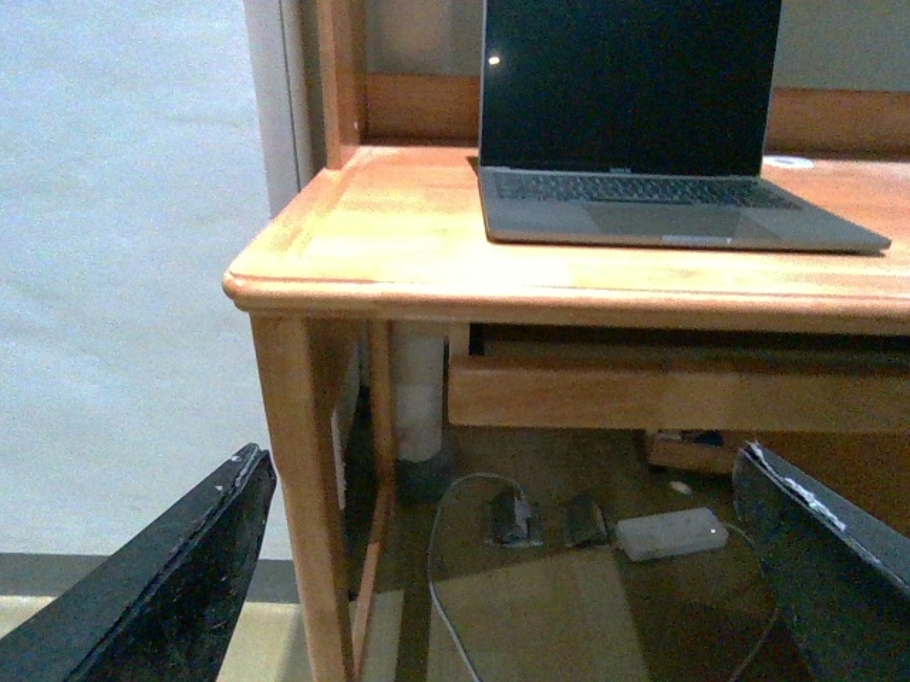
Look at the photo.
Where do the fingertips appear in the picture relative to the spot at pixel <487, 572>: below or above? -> above
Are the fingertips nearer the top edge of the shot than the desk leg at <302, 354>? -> no
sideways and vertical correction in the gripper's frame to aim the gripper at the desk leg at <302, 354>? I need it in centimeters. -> left: 11 cm; down: 13 cm
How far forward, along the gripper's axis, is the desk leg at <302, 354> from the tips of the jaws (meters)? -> 0.26 m
